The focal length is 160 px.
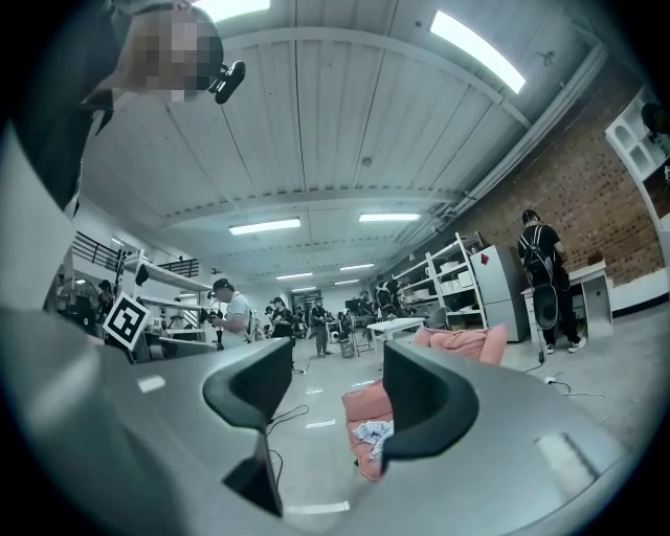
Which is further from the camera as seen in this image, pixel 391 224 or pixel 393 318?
pixel 391 224

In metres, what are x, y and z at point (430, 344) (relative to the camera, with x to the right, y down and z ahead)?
(0.579, 0.519, 0.834)

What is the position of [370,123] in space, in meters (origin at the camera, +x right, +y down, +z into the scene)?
(0.360, -1.557, 1.412)

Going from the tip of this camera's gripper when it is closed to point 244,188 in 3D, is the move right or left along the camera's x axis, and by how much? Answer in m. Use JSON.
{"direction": "left", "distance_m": 1.379}

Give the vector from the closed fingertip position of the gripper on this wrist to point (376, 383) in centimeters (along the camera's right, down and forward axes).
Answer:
(24.1, 69.1, 70.1)

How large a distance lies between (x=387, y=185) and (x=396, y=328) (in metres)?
2.228

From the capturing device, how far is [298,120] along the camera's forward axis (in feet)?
4.256

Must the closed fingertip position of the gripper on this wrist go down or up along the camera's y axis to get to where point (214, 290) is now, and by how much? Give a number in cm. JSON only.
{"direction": "down", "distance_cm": 26.1}

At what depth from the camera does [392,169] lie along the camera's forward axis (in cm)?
211.8

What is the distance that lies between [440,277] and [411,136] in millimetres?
2876

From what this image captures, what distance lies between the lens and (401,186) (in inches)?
98.91

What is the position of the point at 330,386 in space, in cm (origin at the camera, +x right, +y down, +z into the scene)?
(-11.4, 186.9, 199.1)

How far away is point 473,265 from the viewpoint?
2.204 metres

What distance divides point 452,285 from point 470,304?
533 mm

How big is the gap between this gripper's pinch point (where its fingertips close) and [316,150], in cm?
213.5

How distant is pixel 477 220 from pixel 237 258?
5740 mm

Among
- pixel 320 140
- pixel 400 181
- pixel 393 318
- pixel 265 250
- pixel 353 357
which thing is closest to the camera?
pixel 320 140

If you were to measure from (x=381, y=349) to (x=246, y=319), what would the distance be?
3259mm

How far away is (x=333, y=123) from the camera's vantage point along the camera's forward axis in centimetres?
137.9

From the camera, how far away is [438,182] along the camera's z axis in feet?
8.021

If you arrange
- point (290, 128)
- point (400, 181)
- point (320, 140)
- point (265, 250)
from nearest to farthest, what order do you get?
1. point (290, 128)
2. point (320, 140)
3. point (400, 181)
4. point (265, 250)

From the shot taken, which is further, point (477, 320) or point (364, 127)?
point (477, 320)

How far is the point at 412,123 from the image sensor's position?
1.398m

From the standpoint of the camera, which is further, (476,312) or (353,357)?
(353,357)

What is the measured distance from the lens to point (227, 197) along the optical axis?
6.727ft

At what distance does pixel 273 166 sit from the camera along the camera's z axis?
70.59 inches

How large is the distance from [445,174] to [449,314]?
2.692m
